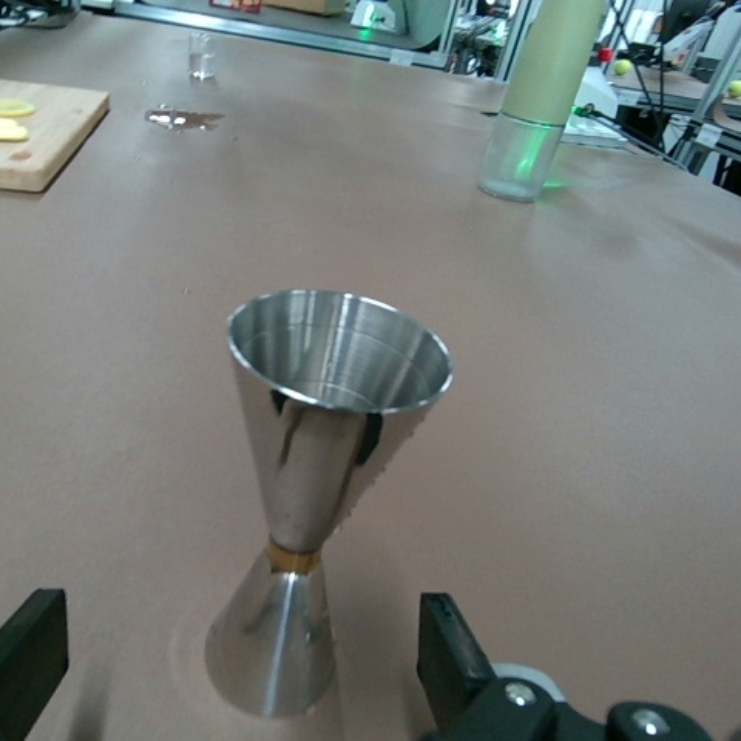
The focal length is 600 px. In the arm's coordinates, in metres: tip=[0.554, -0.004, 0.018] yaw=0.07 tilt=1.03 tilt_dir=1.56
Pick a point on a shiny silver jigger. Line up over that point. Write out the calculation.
Shiny silver jigger: pixel (341, 374)
Going straight down, the gripper lands at: (245, 603)
Offset right in the image ≈ 0.016 m
Offset up in the image ≈ 0.019 m
Image right, in the arm's axes = (cos(yaw), sin(yaw)) = (cos(0.07), sin(0.07)) = (0.998, 0.070)
Image up, in the arm's axes = (-sin(yaw), cos(yaw)) = (-0.070, 0.998)
Move = offset right × image right + offset up × image up = 0.016 × (0.998, 0.070) + 0.019 × (-0.070, 0.998) = (0.015, 0.020) m
Target = tip + move = (0.554, -0.004) + (0.015, 0.020) = (0.569, 0.016) m
Distance to move = √(0.015² + 0.020²) = 0.025 m
Lined up before the move (within 0.02 m)? 0.025 ≥ 0.02, so no
